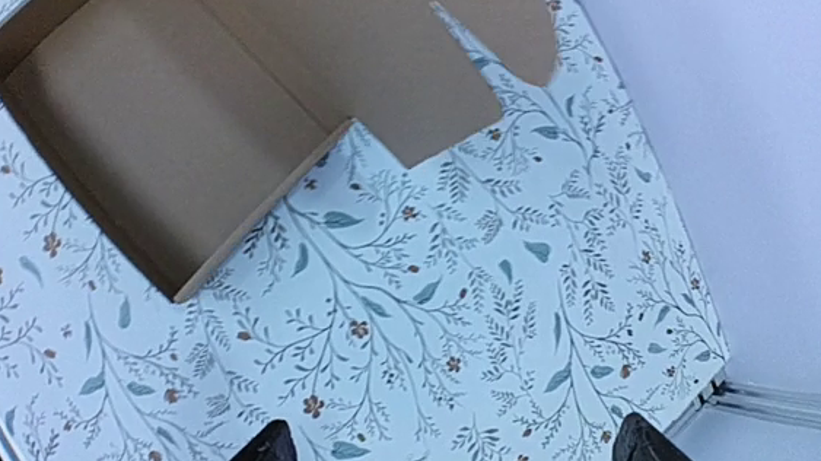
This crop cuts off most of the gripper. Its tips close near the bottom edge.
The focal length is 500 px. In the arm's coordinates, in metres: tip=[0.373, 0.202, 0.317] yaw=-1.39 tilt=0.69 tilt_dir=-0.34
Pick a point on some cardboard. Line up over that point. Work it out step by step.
Cardboard: at (201, 57)
Where the gripper would land: (305, 316)
Offset right in the image: about -0.095 m
Offset up in the image: about 0.210 m
Image right, in the arm's axes = (cos(yaw), sin(yaw)) = (cos(-1.39), sin(-1.39)) = (0.180, -0.984)
Image up, in the arm's axes = (-sin(yaw), cos(yaw)) = (0.984, 0.180)
Move = offset right * image right + offset up * image up = -0.095 * (0.180, -0.984) + 0.210 * (0.984, 0.180) = (0.190, 0.131) m
Goal = tip + move = (0.373, 0.202) + (0.190, 0.131) = (0.563, 0.333) m
Length of the move = sqrt(0.190^2 + 0.131^2) = 0.231 m
Lined up before moving (within 0.02 m)? 0.231 >= 0.02, so no
